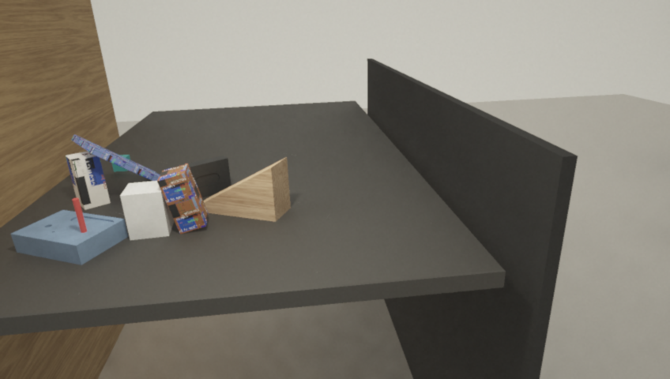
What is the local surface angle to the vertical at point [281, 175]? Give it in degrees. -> 0°
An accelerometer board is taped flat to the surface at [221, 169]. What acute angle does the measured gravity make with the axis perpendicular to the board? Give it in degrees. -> 89°
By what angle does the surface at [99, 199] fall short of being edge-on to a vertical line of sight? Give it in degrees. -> 0°
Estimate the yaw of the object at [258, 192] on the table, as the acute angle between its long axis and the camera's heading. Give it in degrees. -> 70°
